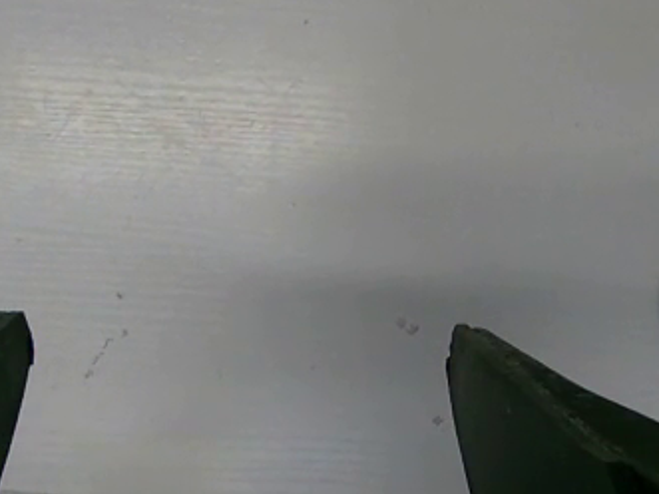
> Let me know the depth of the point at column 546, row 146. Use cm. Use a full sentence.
The camera is separated from the point at column 546, row 146 by 30.9 centimetres.
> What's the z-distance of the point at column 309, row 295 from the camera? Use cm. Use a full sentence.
The point at column 309, row 295 has a depth from the camera of 31.5 centimetres.
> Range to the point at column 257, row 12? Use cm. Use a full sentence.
The distance from the camera to the point at column 257, row 12 is 30.5 centimetres.
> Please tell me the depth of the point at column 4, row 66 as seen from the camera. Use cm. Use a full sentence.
Along the camera's viewing axis, the point at column 4, row 66 is 30.7 centimetres out.
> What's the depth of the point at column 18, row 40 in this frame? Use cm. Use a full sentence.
The point at column 18, row 40 sits 30.6 centimetres from the camera.
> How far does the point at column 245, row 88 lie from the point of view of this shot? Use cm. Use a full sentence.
The distance between the lens and the point at column 245, row 88 is 30.7 centimetres.
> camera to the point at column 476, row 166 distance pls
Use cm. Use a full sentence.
Measured from the camera, the point at column 476, row 166 is 31.0 centimetres away.
